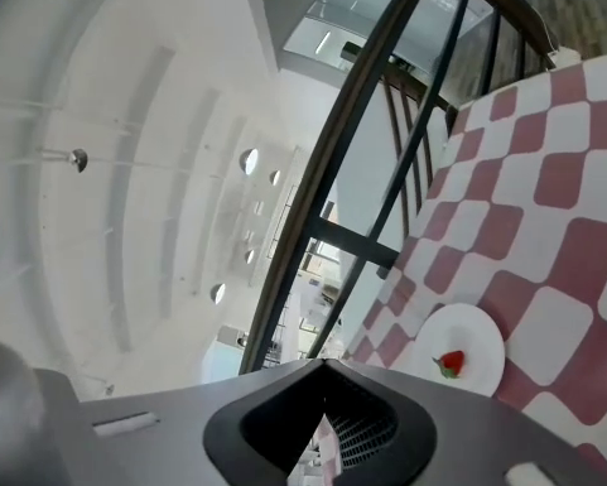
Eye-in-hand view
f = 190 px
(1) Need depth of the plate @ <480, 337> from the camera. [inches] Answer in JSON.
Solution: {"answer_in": 6.4}
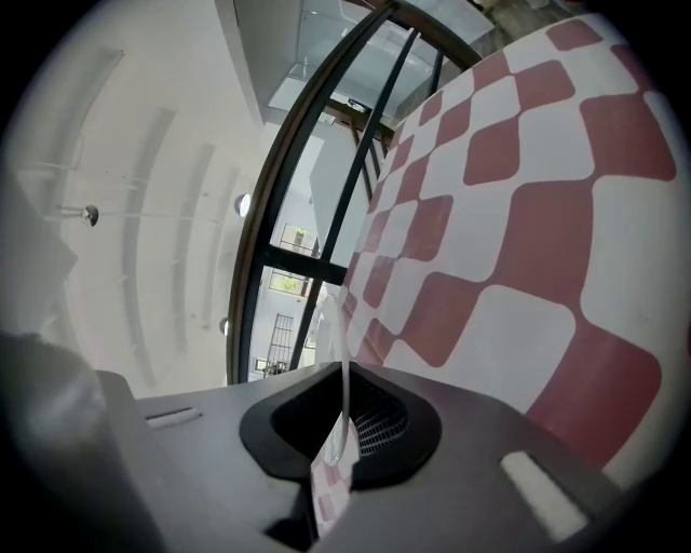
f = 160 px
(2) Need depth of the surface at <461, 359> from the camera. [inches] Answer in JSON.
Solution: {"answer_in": 4.2}
